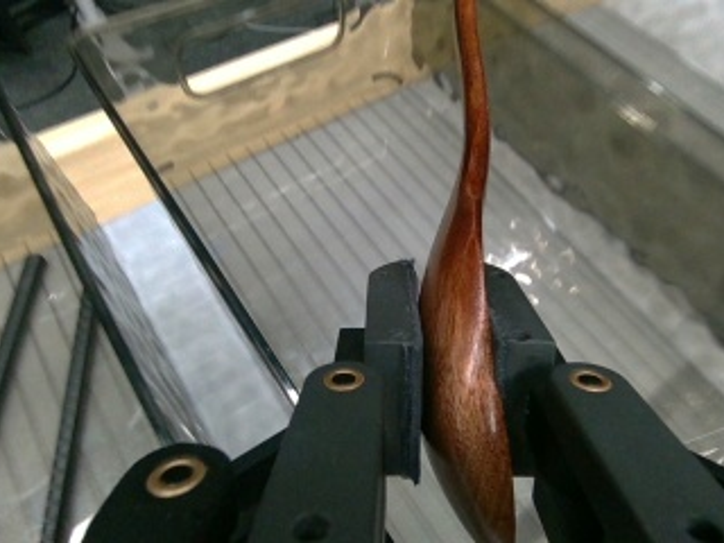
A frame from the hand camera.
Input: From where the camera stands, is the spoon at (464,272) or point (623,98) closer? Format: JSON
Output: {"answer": "spoon at (464,272)"}
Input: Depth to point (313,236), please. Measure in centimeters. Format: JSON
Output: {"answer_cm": 23.2}
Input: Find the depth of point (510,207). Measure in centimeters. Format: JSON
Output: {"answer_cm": 23.9}
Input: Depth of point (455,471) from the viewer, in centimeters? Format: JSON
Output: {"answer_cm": 7.7}
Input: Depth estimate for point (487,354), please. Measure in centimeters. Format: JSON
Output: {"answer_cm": 8.0}
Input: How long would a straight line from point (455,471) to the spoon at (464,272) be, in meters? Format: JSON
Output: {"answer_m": 0.033}
